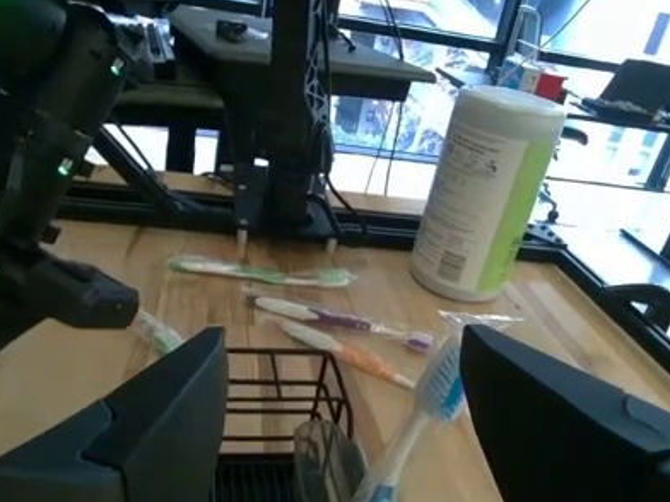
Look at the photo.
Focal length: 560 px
Which would the camera see as farther away: the spot at x=21, y=403 or the spot at x=141, y=188? The spot at x=141, y=188.
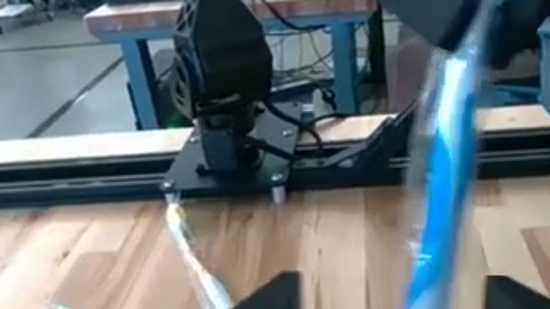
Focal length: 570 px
Which would the camera see as farther away: the spot at x=297, y=128 or the spot at x=144, y=59? The spot at x=144, y=59.
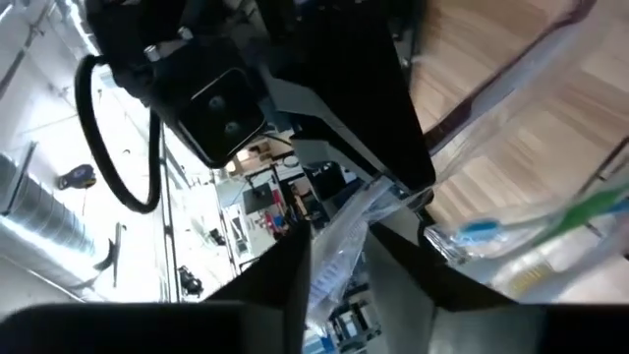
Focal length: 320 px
Which would the camera see as farther away: the spot at x=261, y=280 or the spot at x=490, y=188? The spot at x=490, y=188.
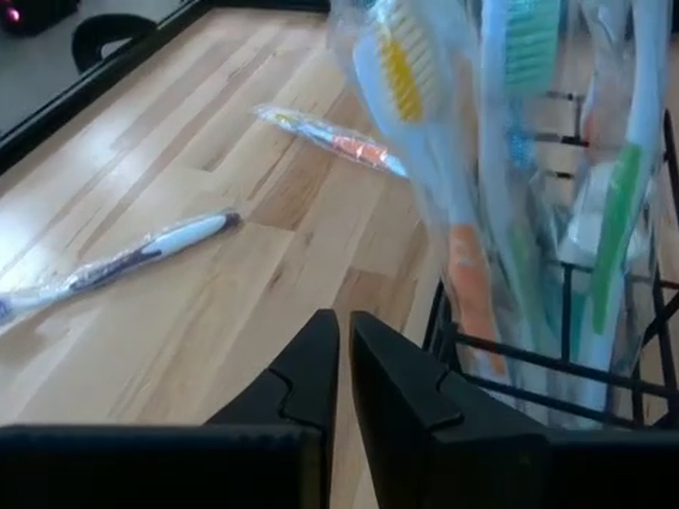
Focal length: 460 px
Which would the camera see as farther away: the spot at x=129, y=289 or the spot at x=657, y=140? The spot at x=129, y=289.
